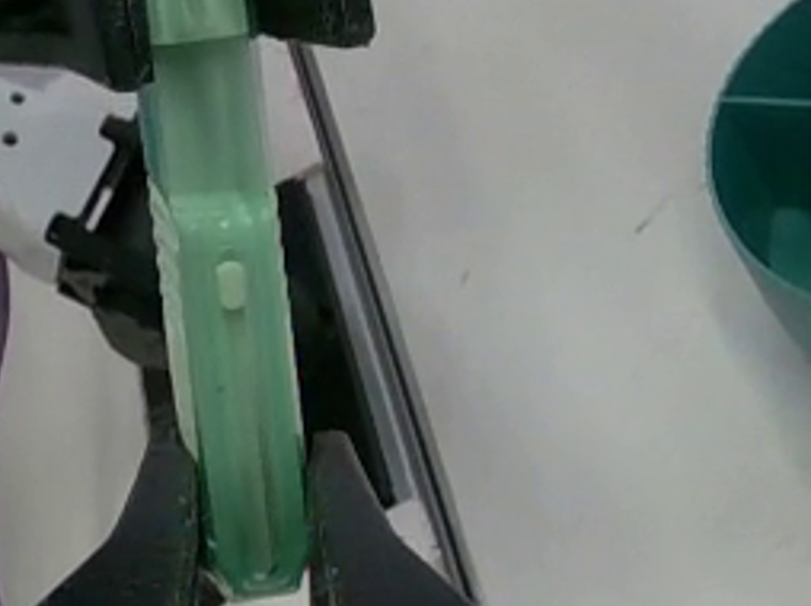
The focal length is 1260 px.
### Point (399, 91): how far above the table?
0.0 centimetres

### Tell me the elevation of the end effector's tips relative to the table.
32.2 centimetres

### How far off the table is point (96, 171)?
16.0 centimetres

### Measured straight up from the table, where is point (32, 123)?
18.2 centimetres

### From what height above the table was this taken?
43.4 centimetres

